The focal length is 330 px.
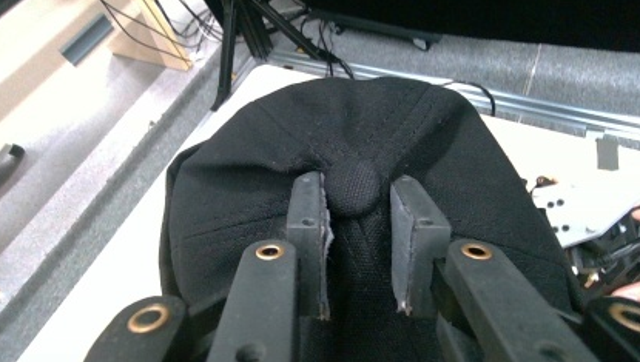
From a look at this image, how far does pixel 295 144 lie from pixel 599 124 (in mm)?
1334

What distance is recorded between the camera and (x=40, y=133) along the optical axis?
1.54 meters

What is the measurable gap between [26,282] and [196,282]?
4.882ft

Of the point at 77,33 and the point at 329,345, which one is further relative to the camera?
the point at 77,33

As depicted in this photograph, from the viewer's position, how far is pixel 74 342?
16.02 inches

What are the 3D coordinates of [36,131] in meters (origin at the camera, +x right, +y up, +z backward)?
(-1.344, 0.234, -1.557)

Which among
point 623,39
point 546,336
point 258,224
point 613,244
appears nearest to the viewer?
point 546,336

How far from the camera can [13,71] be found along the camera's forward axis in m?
1.02

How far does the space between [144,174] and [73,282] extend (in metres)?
0.45

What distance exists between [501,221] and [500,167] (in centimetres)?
3.2

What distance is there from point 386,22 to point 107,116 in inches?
51.46

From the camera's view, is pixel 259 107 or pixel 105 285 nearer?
pixel 259 107

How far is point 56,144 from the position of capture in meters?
1.49

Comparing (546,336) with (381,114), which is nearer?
(546,336)

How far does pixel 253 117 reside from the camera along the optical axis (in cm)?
15.2

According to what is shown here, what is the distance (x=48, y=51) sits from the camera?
1.08 metres

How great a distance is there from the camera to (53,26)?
106.4 centimetres

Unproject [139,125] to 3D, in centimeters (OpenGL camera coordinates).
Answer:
(-78.9, 24.3, -144.7)

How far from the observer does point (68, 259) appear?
119.6 cm

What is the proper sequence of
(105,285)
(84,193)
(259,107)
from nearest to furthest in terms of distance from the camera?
(259,107), (105,285), (84,193)

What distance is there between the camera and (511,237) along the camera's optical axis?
0.338 feet

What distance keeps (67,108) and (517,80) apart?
1985mm

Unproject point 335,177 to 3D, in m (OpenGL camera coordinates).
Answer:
(0.005, 0.001, -0.105)
